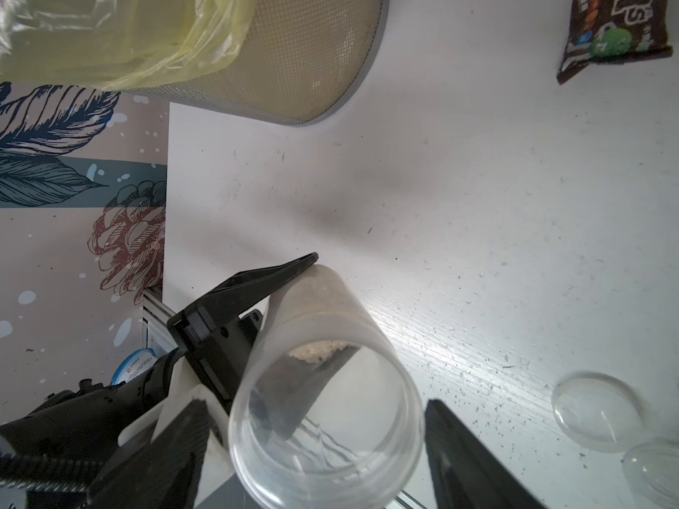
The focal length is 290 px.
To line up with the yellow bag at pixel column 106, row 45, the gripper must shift left.
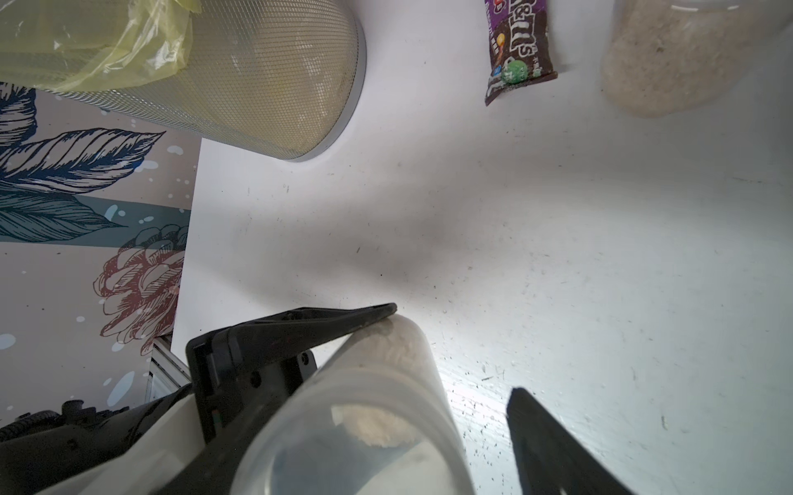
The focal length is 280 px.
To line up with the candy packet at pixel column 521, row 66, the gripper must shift right.
